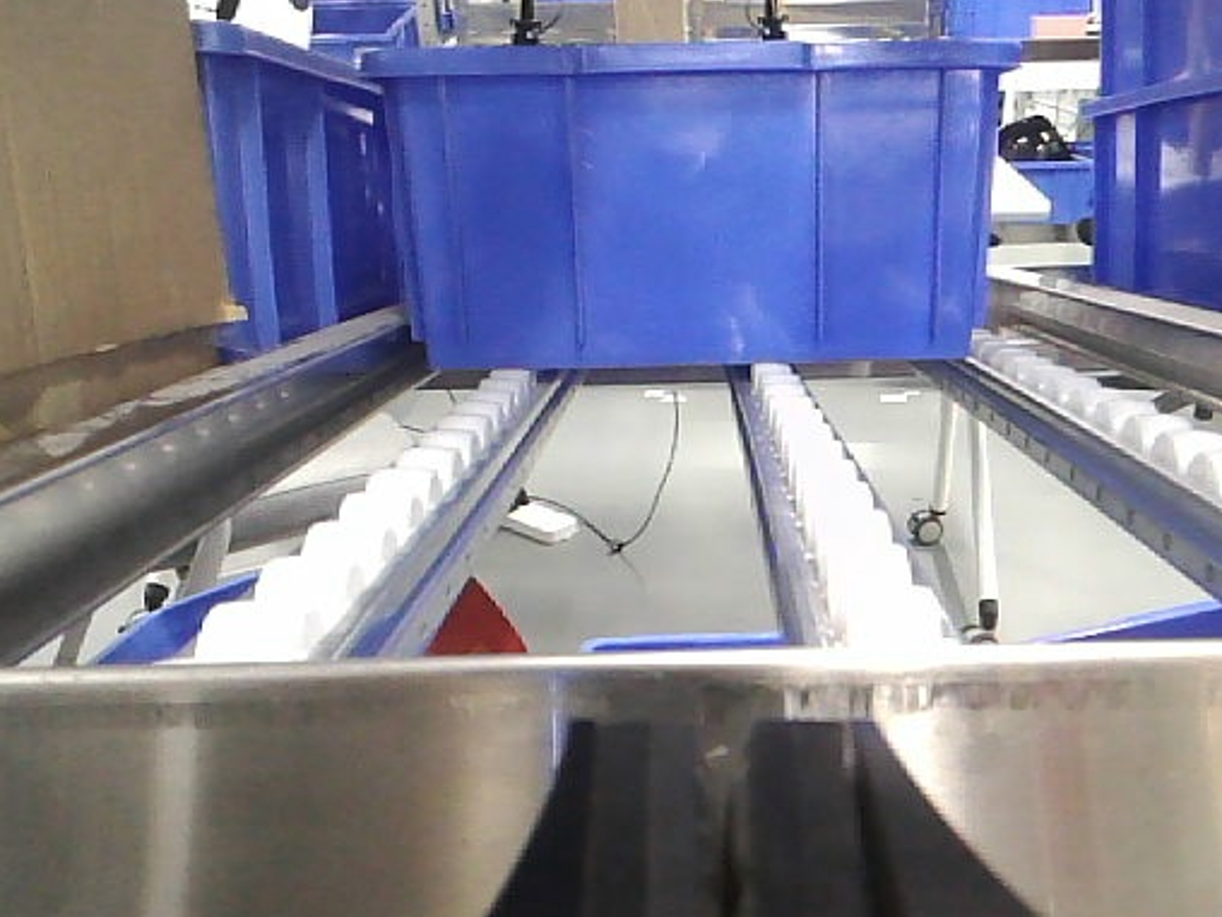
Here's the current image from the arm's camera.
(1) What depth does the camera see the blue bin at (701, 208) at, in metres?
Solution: 0.678
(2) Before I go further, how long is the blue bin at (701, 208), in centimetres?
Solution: 34.6
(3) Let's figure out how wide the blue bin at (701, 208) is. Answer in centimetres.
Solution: 17.9
